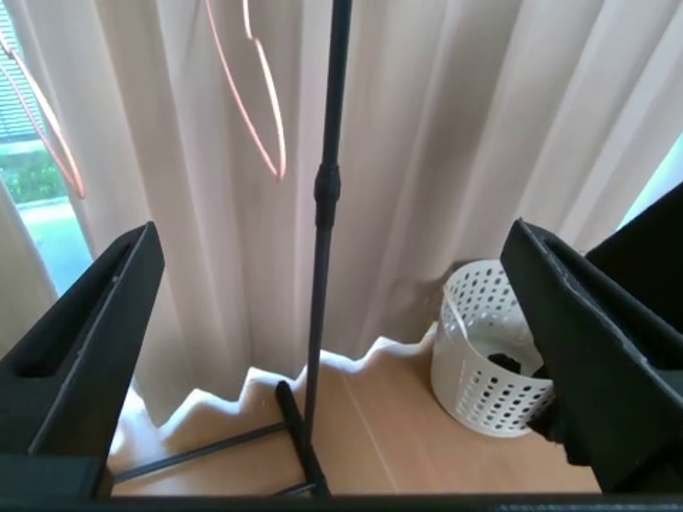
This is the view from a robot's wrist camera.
* **far object the spot at pixel (x=195, y=205) vs the spot at pixel (x=154, y=367):** The spot at pixel (x=154, y=367)
* **the spot at pixel (x=279, y=279) camera depth:** 39.8 inches
* **the spot at pixel (x=359, y=464) observed depth:** 46.0 inches
* **depth reading for the spot at pixel (x=643, y=78):** 40.2 inches
* **the spot at pixel (x=451, y=179) camera depth:** 39.8 inches
* **depth of the spot at pixel (x=400, y=208):** 38.9 inches
